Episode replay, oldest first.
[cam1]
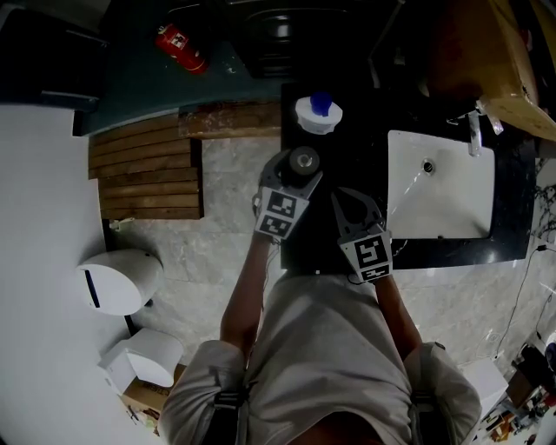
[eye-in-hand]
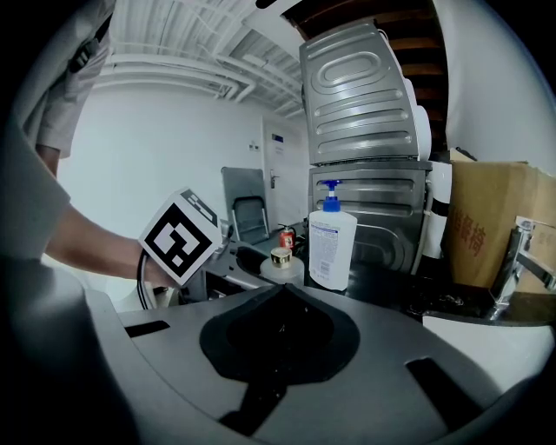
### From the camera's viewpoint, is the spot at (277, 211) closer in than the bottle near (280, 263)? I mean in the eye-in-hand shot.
no

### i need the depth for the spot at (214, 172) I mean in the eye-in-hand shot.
roughly 59.8 inches

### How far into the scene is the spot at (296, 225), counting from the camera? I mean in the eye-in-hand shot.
roughly 108.9 inches

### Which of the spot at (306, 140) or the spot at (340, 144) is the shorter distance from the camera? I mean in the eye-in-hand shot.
the spot at (340, 144)

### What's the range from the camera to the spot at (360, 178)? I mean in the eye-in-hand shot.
roughly 18.1 inches

